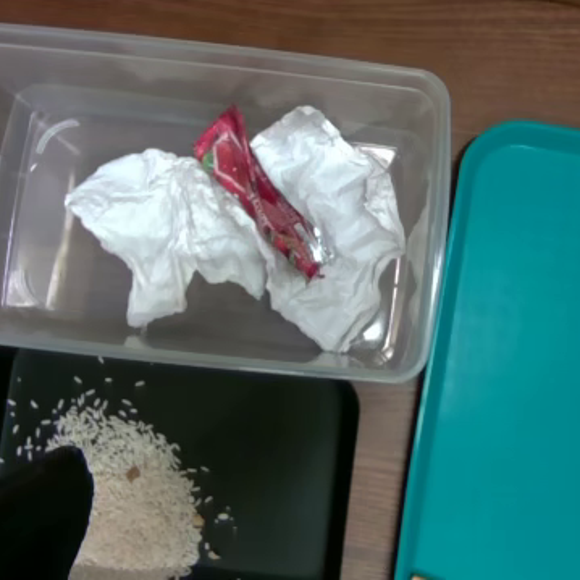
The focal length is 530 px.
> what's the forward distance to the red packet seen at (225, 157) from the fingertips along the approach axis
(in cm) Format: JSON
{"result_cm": 29.6}
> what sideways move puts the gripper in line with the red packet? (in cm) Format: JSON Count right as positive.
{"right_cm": -8.2}
